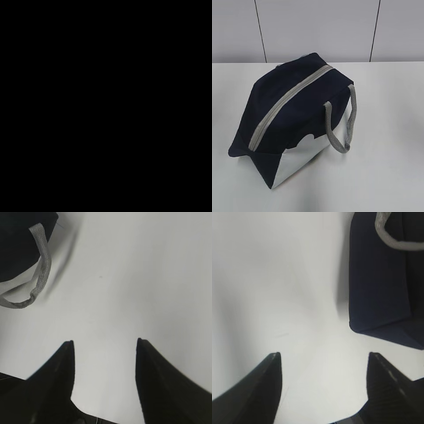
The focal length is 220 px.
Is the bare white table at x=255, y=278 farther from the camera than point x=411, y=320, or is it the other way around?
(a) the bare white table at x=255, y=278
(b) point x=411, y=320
(a) the bare white table at x=255, y=278
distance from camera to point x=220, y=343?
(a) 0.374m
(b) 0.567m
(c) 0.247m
(a) 0.374m
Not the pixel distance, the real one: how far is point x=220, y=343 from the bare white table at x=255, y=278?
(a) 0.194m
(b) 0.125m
(b) 0.125m
